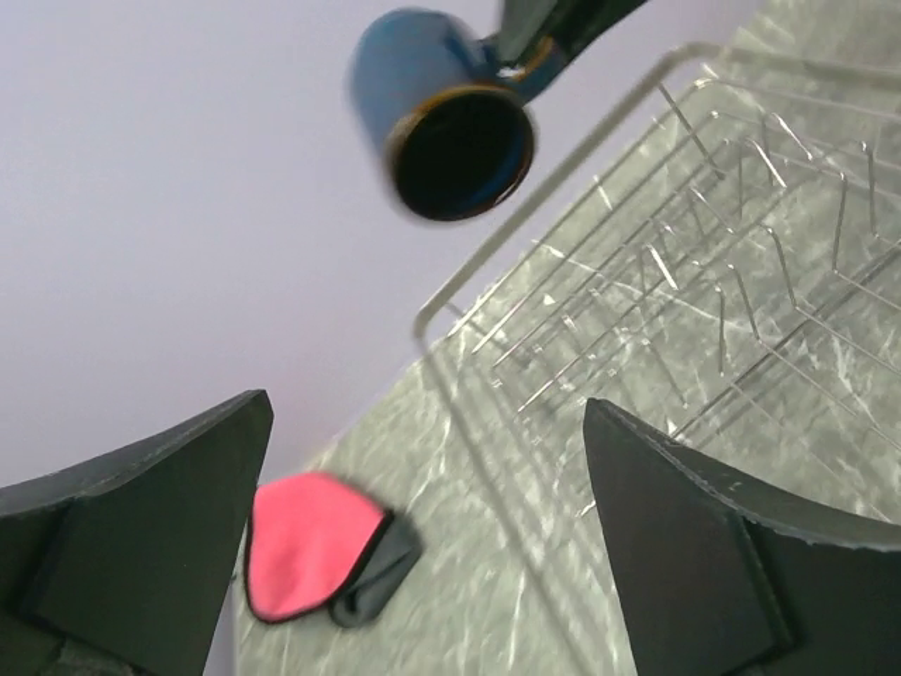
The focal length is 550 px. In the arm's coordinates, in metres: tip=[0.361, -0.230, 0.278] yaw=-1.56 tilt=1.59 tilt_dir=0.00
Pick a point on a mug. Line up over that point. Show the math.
Mug: pixel (439, 109)
Spot straight below the gripper: (752, 617)
Error right in the image ~ 0.020 m, ignoring height (the point only appears left of the landing spot because of the viewpoint)
Error up in the image ~ 0.107 m
Image right, in the arm's axes = (cos(yaw), sin(yaw)) = (cos(-1.56), sin(-1.56)) = (0.011, -1.000)
Image up, in the arm's axes = (-sin(yaw), cos(yaw)) = (1.000, 0.011)
Move = error right * image right + error up * image up = 0.020 * (0.011, -1.000) + 0.107 * (1.000, 0.011) = (0.107, -0.019) m
Goal = tip + move = (0.361, -0.230) + (0.107, -0.019) = (0.468, -0.249) m
Distance to move = sqrt(0.107**2 + (-0.019)**2) = 0.109 m
Lined up before the move (within 0.02 m)? 0.109 >= 0.02, so no
